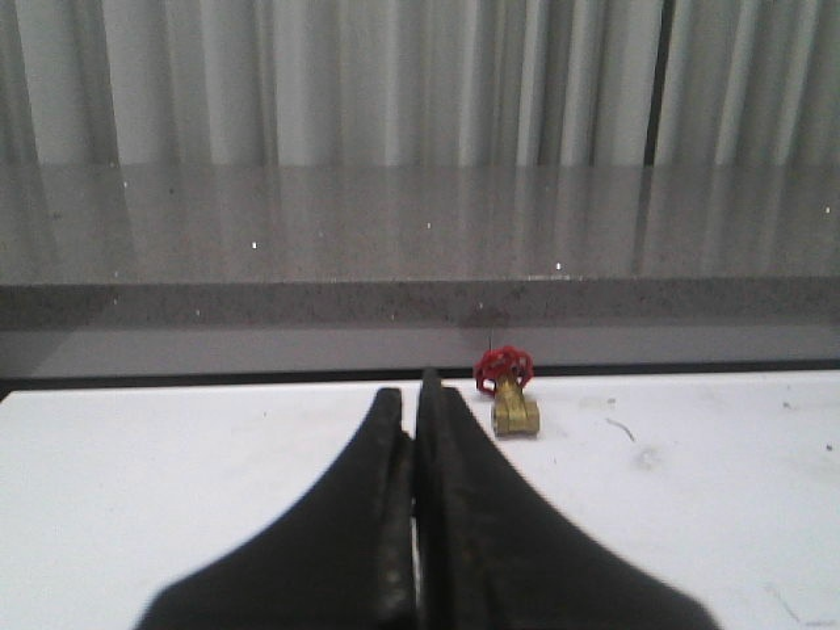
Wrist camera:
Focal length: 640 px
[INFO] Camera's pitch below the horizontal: 21 degrees
